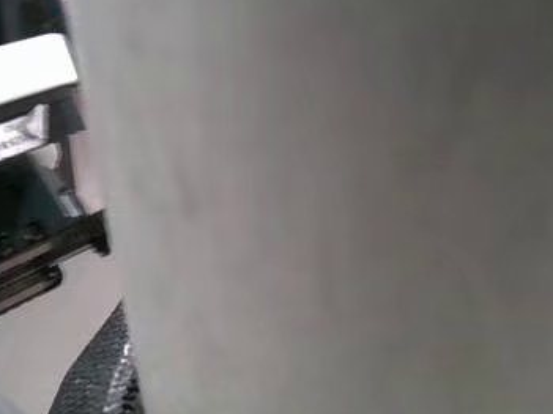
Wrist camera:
the surface at <87, 49> z distance from camera - 5.7 centimeters
farther from camera (the surface at <460, 98> vs the surface at <25, 287>) - the surface at <25, 287>
camera proximity the surface at <65, 88> vs the surface at <175, 36> - the surface at <175, 36>
the surface at <323, 336> distance from lens - 5.7 centimeters
